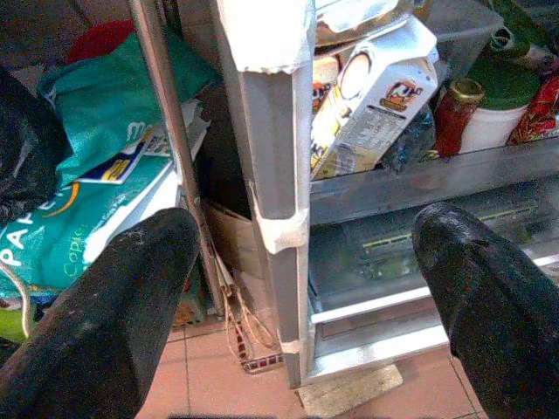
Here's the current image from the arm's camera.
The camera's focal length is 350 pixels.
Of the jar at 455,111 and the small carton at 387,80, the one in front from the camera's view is the small carton.
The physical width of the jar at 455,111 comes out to 1.4 inches.
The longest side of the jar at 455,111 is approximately 3.3 inches.
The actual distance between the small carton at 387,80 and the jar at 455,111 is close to 4.6 inches.
